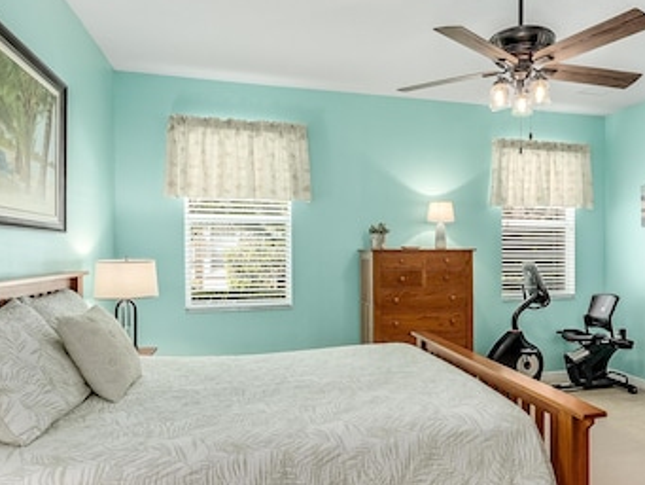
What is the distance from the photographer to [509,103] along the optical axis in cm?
266

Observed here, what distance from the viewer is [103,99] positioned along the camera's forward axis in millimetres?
4159

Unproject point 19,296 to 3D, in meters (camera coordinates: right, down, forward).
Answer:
(-1.30, 0.24, 2.45)

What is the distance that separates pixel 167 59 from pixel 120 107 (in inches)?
25.1

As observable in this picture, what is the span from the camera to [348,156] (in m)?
4.77

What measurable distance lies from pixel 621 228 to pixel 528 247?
0.96 m

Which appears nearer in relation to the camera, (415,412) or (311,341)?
(415,412)

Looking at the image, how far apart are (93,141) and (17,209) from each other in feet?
4.87

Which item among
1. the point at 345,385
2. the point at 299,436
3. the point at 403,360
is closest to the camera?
the point at 299,436

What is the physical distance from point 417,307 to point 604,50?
2415 millimetres

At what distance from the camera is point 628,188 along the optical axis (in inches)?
193

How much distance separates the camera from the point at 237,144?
452 cm

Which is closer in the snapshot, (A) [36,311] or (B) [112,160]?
(A) [36,311]

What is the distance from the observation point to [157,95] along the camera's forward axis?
4.51 meters

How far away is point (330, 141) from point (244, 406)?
10.3ft

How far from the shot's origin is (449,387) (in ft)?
7.08

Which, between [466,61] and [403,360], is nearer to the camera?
[403,360]

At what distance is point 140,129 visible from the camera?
4.50 m

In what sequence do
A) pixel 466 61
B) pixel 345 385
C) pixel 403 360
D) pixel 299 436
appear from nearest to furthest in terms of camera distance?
1. pixel 299 436
2. pixel 345 385
3. pixel 403 360
4. pixel 466 61

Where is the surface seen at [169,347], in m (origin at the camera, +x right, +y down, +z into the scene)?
(-1.24, 0.88, 4.49)

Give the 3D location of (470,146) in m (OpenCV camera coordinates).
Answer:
(1.47, -0.93, 4.98)

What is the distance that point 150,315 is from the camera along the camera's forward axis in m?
4.49

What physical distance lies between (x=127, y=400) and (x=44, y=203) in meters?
1.26
